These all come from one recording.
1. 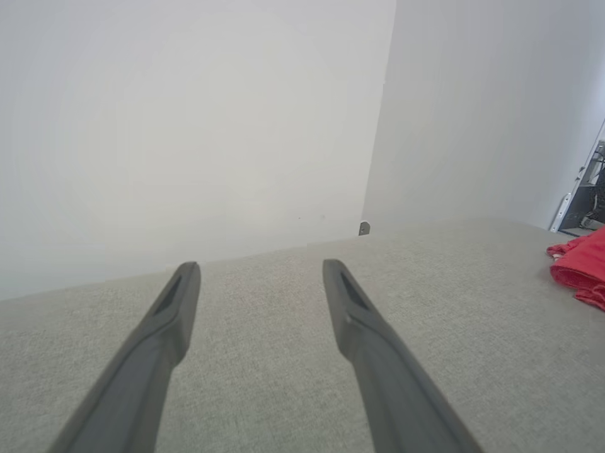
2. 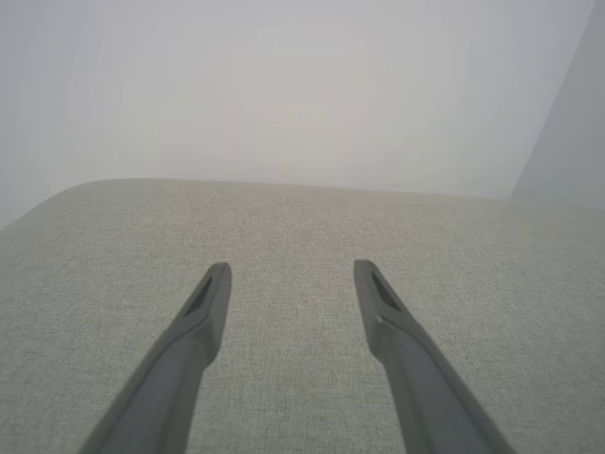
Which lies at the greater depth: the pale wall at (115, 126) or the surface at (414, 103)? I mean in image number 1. surface at (414, 103)
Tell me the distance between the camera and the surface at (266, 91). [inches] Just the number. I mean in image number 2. 24.4
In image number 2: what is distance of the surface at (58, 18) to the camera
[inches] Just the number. 20.5
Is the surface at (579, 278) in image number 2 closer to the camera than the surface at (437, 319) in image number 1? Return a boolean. false
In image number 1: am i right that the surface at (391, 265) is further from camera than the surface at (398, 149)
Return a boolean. false
